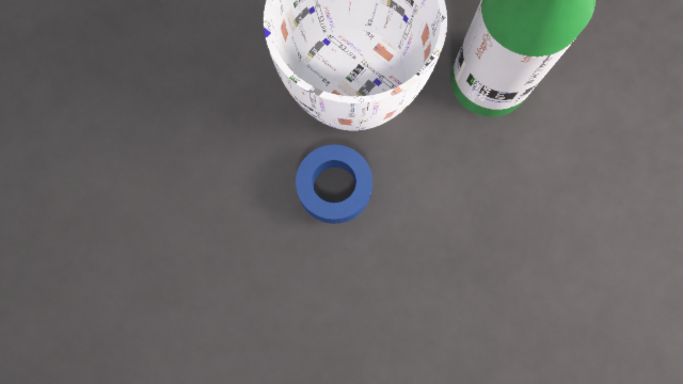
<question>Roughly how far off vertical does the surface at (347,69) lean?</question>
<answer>90 degrees</answer>
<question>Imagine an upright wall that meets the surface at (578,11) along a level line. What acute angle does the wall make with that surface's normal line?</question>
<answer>61 degrees</answer>
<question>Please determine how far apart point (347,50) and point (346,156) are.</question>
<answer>93 mm</answer>
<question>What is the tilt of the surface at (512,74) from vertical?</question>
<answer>0 degrees</answer>
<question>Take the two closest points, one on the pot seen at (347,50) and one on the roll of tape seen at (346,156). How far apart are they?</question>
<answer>12 mm</answer>
